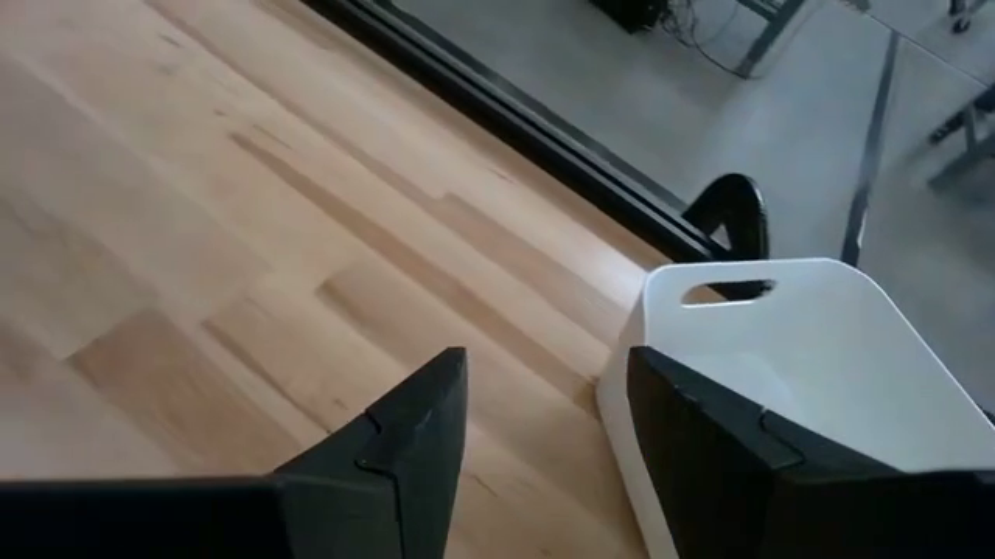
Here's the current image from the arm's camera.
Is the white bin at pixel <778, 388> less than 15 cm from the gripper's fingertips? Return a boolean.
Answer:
false
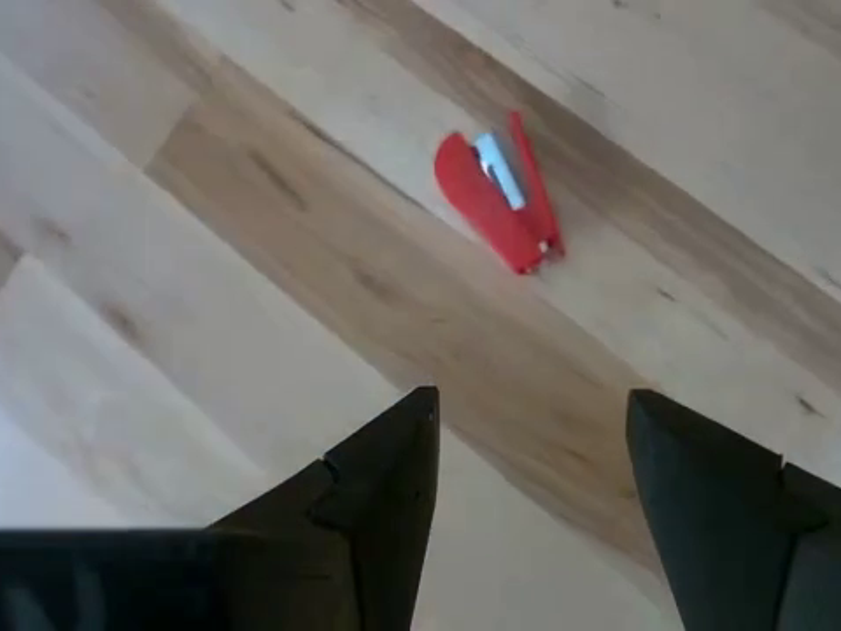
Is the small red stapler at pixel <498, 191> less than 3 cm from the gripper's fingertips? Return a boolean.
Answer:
false
